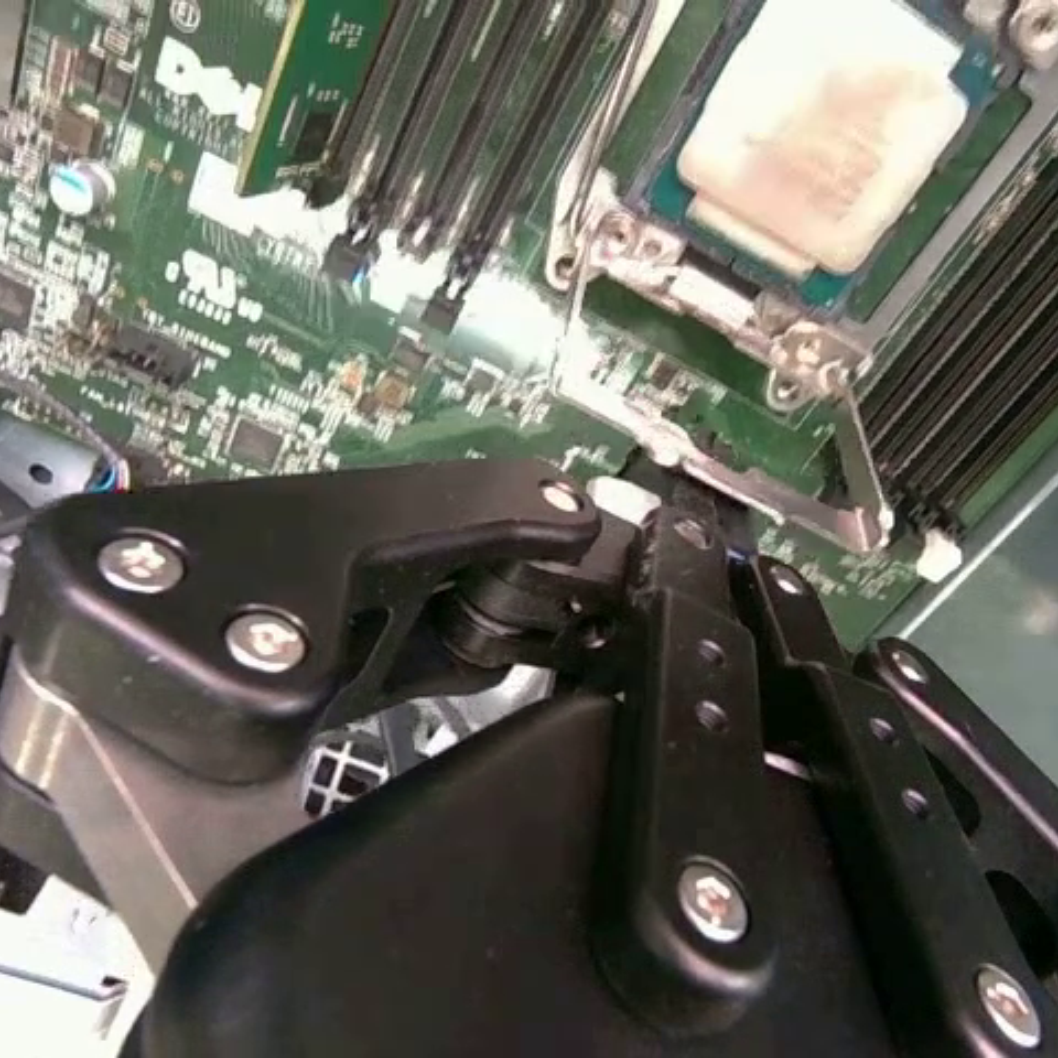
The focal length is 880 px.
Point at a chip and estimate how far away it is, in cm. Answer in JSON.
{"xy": [825, 122], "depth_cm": 15.9}
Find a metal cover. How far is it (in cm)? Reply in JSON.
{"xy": [660, 241], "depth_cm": 17.5}
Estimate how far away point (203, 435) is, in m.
0.204
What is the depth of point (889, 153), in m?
0.162
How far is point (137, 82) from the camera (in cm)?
16.3
